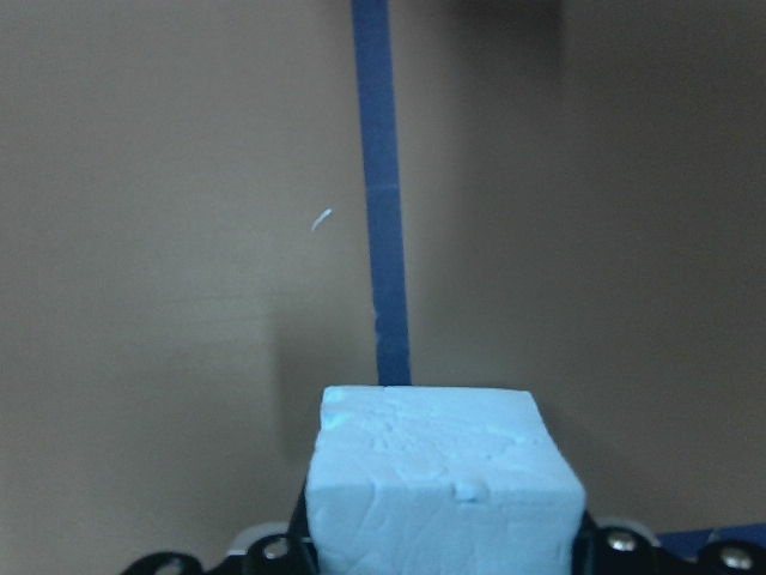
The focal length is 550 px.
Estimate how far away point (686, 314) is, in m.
0.17
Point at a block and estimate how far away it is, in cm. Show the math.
Location: (432, 479)
Edge pixels: (308, 480), (577, 480)
Span in pixels = 577 - 308 = 269 px
Physical span ≈ 5.6 cm
Distance from the camera = focal length * physical span / span in pixels = 550 * 5.6 / 269 = 11.4 cm
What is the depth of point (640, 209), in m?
0.17
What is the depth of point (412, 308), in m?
0.17
